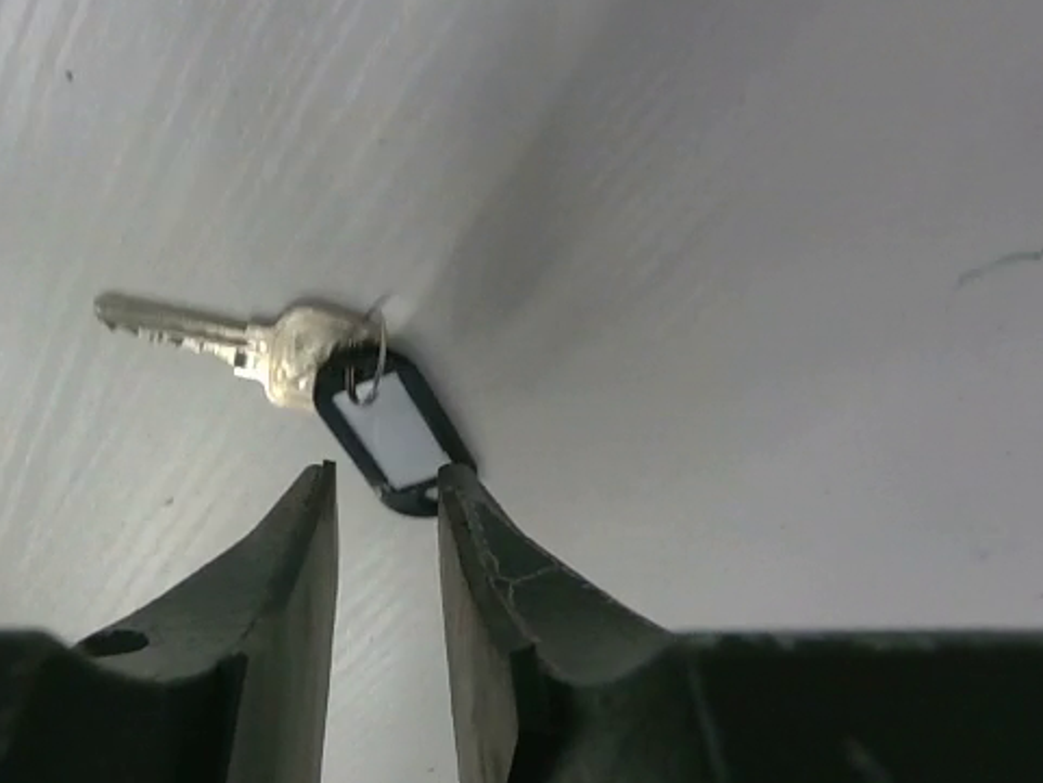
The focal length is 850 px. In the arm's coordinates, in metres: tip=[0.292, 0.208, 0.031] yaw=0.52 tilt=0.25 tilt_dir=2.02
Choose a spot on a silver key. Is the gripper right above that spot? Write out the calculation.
Silver key: at (280, 354)
Where the gripper would land: (386, 400)
Offset right in the picture ≈ -0.021 m
Offset up in the picture ≈ 0.010 m
Picture right, in the arm's axes = (cos(yaw), sin(yaw)) = (cos(0.52), sin(0.52)) = (0.868, 0.497)
Picture up, in the arm's axes = (-sin(yaw), cos(yaw)) = (-0.497, 0.868)
Move = offset right × picture right + offset up × picture up = -0.021 × (0.868, 0.497) + 0.010 × (-0.497, 0.868) = (-0.023, -0.002) m
New position = tip + move = (0.292, 0.208) + (-0.023, -0.002) = (0.269, 0.206) m
Length of the move = √((-0.023)² + (-0.002)²) = 0.023 m
Lined up (within 0.02 m)? 0.023 ≥ 0.02, so no
